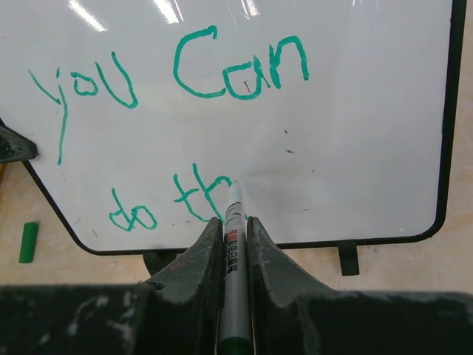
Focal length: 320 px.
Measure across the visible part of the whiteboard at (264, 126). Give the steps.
Actual size ≈ 29.5 cm
Endpoints: (8, 126), (452, 126)
Size in the image = 452 - 8 = 444 px
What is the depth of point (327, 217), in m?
0.23
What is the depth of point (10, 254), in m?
0.34
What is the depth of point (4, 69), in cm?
20.5
